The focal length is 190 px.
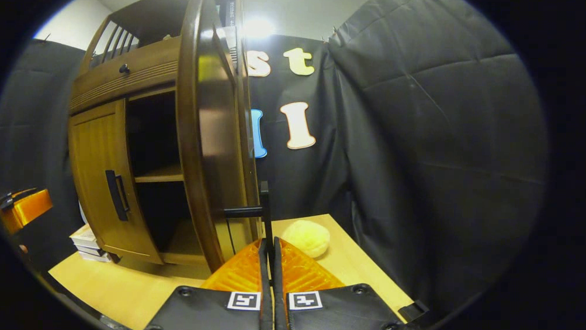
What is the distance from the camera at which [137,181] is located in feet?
1.025

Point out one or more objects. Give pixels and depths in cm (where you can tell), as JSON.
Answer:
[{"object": "pale yellow round plush", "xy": [305, 237], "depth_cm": 56.1}, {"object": "light wooden table", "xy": [139, 291]}]

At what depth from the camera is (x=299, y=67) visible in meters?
1.119

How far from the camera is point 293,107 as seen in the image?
43.45 inches

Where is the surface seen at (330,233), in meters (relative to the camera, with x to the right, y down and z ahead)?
(0.167, 0.324, 0.737)

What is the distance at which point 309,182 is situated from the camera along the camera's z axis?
1.186 metres

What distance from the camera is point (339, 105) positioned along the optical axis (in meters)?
1.090

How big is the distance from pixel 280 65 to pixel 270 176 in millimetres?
826

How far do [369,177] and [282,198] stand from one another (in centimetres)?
54.6

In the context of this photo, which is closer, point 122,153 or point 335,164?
point 122,153

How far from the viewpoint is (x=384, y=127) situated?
76.3 cm

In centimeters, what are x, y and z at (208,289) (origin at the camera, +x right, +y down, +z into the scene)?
(-3.5, 6.5, 6.0)

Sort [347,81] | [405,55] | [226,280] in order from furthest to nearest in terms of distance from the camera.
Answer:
[347,81], [405,55], [226,280]

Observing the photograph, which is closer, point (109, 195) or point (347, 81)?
point (109, 195)

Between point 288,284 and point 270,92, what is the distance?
1134 millimetres

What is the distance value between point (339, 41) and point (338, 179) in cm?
101.4

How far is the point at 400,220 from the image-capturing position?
707mm

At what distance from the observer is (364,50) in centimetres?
73.4
